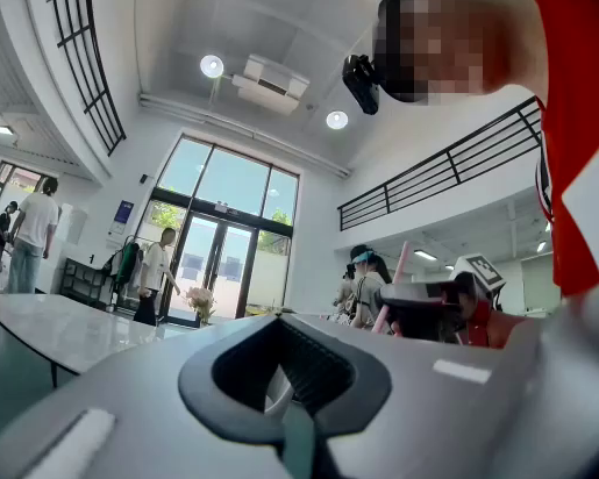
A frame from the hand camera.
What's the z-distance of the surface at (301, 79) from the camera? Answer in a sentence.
The surface at (301, 79) has a depth from the camera of 298.0 centimetres.
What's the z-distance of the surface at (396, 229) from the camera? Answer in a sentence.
The surface at (396, 229) has a depth from the camera of 351.6 centimetres.
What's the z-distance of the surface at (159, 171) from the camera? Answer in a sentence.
The surface at (159, 171) has a depth from the camera of 303.5 centimetres.
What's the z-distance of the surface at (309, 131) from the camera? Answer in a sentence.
The surface at (309, 131) has a depth from the camera of 492.3 centimetres.
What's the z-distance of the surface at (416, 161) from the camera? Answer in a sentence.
The surface at (416, 161) has a depth from the camera of 329.1 centimetres.
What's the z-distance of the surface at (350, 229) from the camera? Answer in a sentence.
The surface at (350, 229) has a depth from the camera of 464.4 centimetres.
